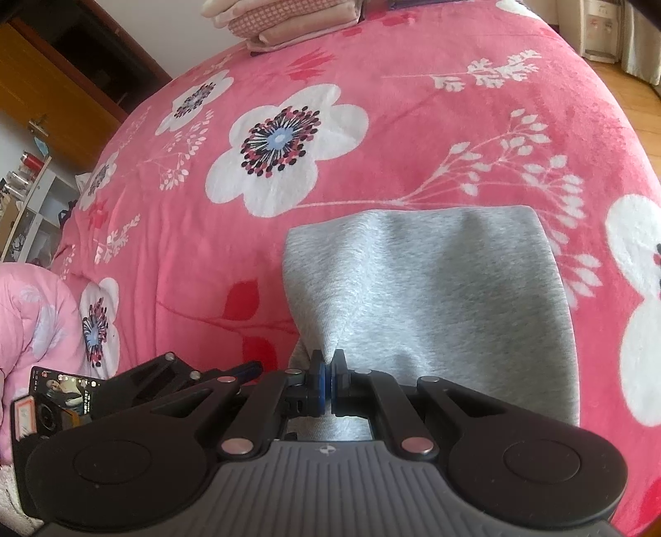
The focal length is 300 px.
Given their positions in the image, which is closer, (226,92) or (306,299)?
(306,299)

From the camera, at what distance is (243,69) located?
0.58 metres

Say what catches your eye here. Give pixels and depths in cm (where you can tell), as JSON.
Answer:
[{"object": "grey garment", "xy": [434, 297], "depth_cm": 21.2}, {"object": "pink quilt", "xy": [28, 321]}, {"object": "small screen", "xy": [62, 388]}]

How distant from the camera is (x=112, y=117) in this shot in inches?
69.37

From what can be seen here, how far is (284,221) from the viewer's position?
333mm

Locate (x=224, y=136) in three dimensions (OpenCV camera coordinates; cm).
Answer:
(-17.6, -24.9, 46.0)

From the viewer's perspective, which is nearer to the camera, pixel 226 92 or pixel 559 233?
pixel 559 233

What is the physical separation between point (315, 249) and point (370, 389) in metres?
0.15

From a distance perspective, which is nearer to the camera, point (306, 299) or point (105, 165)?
point (306, 299)

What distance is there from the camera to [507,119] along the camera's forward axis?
25.2cm

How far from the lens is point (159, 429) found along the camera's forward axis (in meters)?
0.06

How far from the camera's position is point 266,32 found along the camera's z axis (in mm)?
513

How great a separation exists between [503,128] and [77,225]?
1.00m

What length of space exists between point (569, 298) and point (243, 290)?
1.004ft

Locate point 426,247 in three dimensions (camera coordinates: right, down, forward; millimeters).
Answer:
(74, -27, 225)

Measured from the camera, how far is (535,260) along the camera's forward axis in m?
0.17

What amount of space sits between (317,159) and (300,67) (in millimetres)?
281

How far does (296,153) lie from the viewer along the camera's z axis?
1.200 ft
